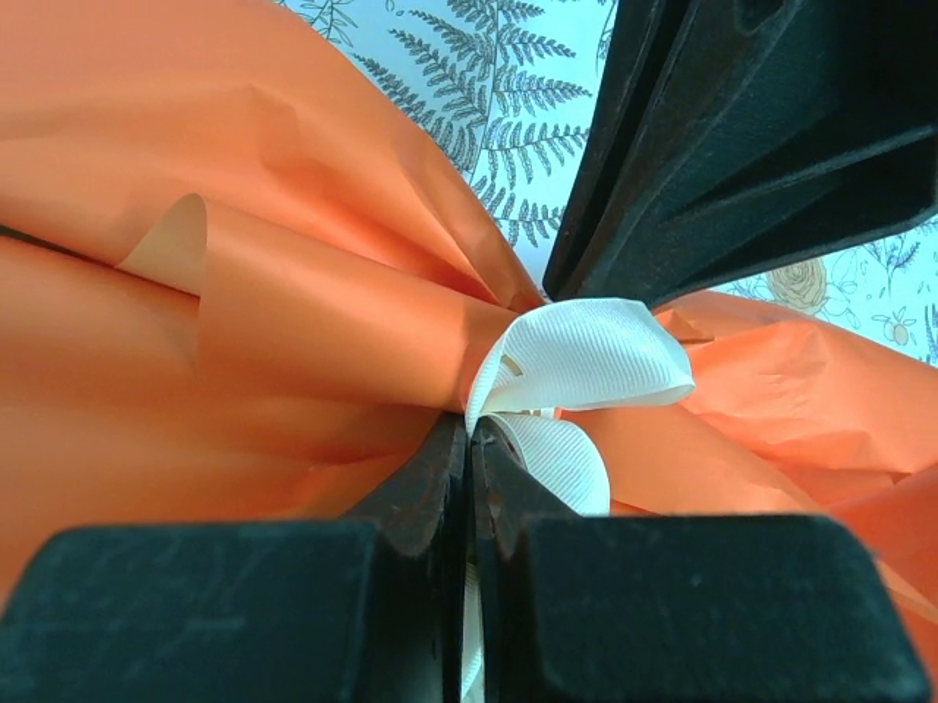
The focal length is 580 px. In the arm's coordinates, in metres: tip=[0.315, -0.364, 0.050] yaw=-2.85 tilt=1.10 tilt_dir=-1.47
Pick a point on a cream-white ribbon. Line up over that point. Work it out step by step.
Cream-white ribbon: pixel (586, 359)
Going straight down, the gripper lands at: (468, 424)
Offset right in the image ≈ 0.012 m
Offset up in the image ≈ 0.011 m
Image right, in the arm's axes = (cos(yaw), sin(yaw)) = (cos(-2.85), sin(-2.85)) = (-0.958, -0.287)
Image up, in the arm's axes = (-sin(yaw), cos(yaw)) = (0.287, -0.958)
Move = offset right · image right + offset up · image up = 0.012 · (-0.958, -0.287) + 0.011 · (0.287, -0.958) = (-0.008, -0.014) m
New position = tip + move = (0.315, -0.364) + (-0.008, -0.014) = (0.307, -0.378) m
Length of the move = √((-0.008)² + (-0.014)²) = 0.016 m
Lined up before the move (within 0.02 m)? 0.016 < 0.02, so yes
